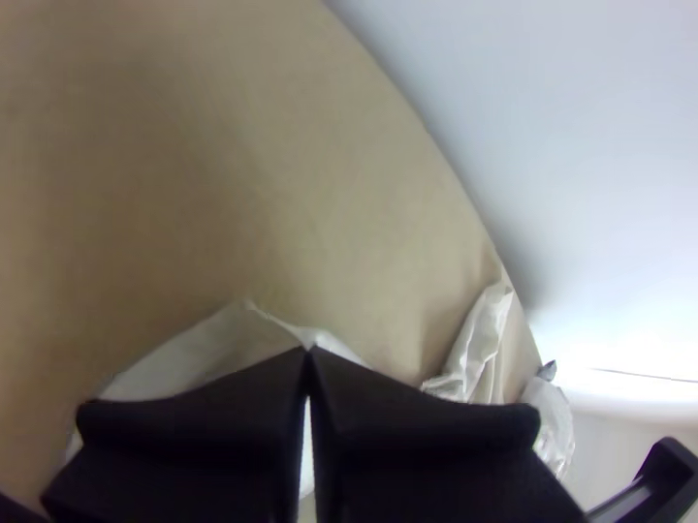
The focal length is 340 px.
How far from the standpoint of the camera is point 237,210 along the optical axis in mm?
160

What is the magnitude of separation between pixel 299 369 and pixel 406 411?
37 mm

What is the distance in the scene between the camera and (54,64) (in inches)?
3.38

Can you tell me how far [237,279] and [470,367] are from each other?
0.920 ft

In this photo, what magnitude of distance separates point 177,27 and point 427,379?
330 millimetres

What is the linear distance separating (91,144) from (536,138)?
1.411 feet

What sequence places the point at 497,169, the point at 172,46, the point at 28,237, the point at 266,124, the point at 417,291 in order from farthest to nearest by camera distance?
the point at 497,169 → the point at 417,291 → the point at 266,124 → the point at 172,46 → the point at 28,237

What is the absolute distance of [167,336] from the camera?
136 mm

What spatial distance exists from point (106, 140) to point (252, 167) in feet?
0.252

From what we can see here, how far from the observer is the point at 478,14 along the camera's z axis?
236 mm

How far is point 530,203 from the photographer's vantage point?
0.458 meters

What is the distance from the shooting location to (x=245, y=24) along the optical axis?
0.155 meters

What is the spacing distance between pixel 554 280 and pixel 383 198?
55.2cm

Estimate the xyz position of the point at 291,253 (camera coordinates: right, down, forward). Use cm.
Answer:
(-3.2, -0.5, 18.4)

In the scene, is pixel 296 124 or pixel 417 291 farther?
pixel 417 291

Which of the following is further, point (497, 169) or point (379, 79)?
point (497, 169)

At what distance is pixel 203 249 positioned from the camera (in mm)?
148

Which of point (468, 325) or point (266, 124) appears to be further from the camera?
point (468, 325)

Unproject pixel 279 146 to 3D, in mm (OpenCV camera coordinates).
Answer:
(-37, -64, 177)

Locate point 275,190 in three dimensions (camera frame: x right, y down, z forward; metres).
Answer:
(-0.039, -0.039, 0.176)

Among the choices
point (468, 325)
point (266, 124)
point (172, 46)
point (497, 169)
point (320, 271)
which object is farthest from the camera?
point (497, 169)

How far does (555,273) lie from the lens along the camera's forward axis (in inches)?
22.91

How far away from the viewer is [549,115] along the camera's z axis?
12.01 inches
